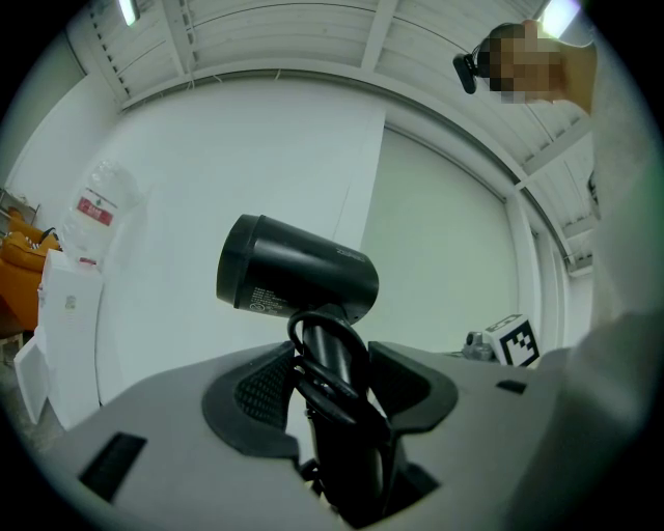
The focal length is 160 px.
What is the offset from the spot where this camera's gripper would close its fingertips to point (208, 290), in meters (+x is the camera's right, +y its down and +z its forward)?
(-0.404, 0.026, 0.311)

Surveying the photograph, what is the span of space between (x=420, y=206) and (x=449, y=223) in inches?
9.79

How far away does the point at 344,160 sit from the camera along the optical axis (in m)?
0.63

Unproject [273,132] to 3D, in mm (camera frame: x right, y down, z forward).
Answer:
(-299, -686, 629)

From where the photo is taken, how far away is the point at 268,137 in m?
0.61

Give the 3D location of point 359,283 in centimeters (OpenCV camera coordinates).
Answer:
(2.2, 1.4, 12.4)

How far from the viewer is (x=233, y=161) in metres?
0.55

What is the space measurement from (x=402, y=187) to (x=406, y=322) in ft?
2.62

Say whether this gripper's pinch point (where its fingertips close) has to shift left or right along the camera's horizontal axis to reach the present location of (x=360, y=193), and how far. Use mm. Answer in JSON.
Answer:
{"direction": "right", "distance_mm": 106}

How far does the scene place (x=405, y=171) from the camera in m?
0.93

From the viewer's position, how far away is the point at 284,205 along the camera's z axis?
528mm

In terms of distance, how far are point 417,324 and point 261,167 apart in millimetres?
1007

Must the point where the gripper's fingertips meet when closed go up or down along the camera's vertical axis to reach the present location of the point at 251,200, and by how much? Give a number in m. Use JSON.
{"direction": "up", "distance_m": 0.295}

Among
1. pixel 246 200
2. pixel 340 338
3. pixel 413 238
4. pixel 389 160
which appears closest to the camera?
pixel 340 338

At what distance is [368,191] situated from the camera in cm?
59.6

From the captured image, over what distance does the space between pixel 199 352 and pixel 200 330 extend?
72mm

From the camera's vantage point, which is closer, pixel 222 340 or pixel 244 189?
pixel 222 340

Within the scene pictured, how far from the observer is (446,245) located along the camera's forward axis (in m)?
0.84

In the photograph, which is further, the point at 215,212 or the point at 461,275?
the point at 461,275

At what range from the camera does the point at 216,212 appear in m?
0.49

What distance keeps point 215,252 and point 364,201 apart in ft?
1.88

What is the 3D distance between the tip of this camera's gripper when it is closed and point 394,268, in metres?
0.69

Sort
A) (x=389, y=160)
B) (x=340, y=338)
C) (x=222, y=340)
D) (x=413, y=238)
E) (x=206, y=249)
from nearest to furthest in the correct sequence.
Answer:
(x=340, y=338) → (x=222, y=340) → (x=206, y=249) → (x=413, y=238) → (x=389, y=160)

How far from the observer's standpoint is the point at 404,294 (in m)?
0.71

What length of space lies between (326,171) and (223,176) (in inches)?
17.16

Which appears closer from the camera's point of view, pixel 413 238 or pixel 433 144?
pixel 413 238

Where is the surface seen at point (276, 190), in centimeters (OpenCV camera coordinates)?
(-20.9, -28.7, 54.0)
